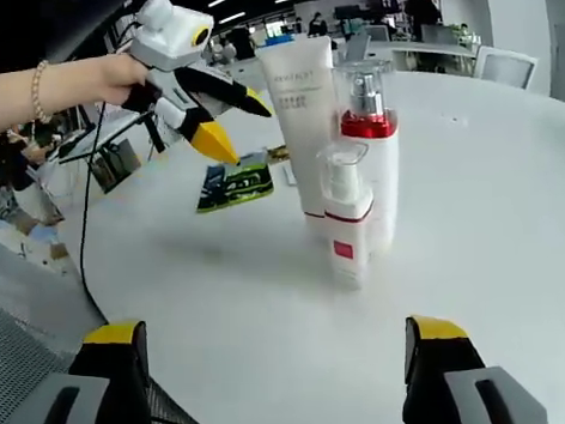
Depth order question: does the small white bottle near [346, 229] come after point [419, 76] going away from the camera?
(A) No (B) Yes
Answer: A
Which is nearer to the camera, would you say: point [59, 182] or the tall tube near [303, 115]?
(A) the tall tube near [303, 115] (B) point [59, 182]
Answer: A
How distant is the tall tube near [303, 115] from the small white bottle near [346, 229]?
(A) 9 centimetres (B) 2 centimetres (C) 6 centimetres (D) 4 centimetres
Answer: A
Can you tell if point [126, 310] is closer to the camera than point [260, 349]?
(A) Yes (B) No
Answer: B
